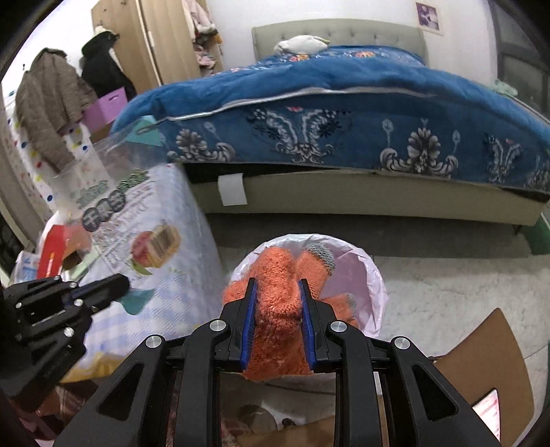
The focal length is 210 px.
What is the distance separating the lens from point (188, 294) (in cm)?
26.6

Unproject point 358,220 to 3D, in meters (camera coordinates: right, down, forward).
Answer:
(0.316, -0.052, 0.791)

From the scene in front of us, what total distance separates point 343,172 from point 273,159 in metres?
0.19

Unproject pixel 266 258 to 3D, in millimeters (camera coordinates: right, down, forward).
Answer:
(-6, 14, 120)

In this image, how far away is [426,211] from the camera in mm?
551

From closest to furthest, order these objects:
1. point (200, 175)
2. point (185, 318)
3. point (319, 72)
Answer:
1. point (185, 318)
2. point (319, 72)
3. point (200, 175)

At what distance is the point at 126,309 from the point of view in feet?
0.62

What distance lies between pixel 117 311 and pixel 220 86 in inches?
19.45

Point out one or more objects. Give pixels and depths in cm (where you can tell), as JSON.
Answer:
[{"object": "wooden wardrobe", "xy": [157, 38]}, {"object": "orange knitted glove", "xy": [278, 303], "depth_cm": 9.8}]

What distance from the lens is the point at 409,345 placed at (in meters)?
0.06

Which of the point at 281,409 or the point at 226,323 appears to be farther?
the point at 281,409

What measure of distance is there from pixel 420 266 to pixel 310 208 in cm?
43.6

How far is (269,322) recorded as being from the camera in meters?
0.10

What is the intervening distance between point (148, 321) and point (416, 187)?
2.170 ft

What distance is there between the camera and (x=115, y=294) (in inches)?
4.72

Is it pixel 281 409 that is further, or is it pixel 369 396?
pixel 281 409

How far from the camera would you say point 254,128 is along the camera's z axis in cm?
45.0

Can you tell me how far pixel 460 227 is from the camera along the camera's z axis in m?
0.66
